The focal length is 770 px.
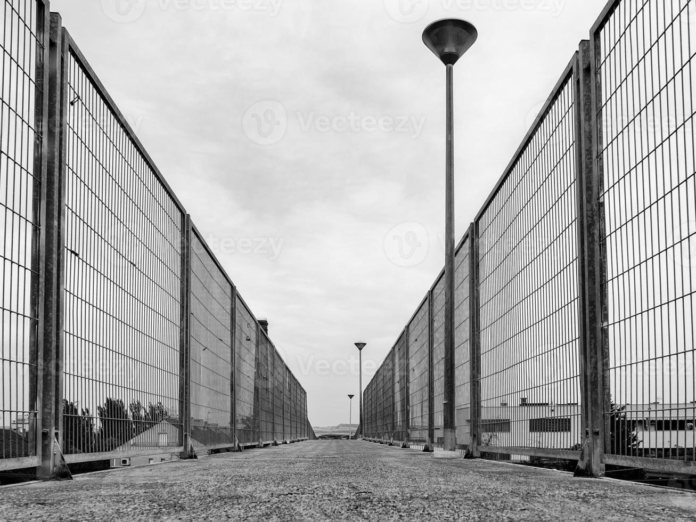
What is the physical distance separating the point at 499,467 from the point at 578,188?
4327 mm

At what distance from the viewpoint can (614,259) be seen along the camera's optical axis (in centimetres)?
816

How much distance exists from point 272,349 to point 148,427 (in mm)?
30026

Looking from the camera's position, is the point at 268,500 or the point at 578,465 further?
the point at 578,465

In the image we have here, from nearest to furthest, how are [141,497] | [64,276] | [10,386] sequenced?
[141,497], [10,386], [64,276]

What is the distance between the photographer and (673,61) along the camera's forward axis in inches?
263

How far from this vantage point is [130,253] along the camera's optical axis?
12.8 meters

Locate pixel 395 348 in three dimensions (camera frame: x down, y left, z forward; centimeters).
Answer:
(504, -276, 4429)

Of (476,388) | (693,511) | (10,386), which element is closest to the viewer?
(693,511)

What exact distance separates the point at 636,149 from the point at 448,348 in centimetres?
791

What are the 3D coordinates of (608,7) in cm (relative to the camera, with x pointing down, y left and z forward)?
(-273, -281, 831)

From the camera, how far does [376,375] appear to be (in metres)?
65.3

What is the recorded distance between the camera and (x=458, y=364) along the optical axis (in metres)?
18.9

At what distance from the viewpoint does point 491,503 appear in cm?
526

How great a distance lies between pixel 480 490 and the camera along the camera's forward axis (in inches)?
248

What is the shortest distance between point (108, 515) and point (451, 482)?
3.55m

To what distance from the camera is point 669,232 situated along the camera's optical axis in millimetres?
6712

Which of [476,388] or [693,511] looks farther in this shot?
[476,388]

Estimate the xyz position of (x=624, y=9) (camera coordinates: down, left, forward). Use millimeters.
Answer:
(-2594, -2856, 7966)

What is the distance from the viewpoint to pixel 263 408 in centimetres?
3643

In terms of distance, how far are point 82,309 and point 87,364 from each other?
728 millimetres

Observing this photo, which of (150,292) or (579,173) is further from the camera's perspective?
(150,292)

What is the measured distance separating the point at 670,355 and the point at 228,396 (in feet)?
63.2
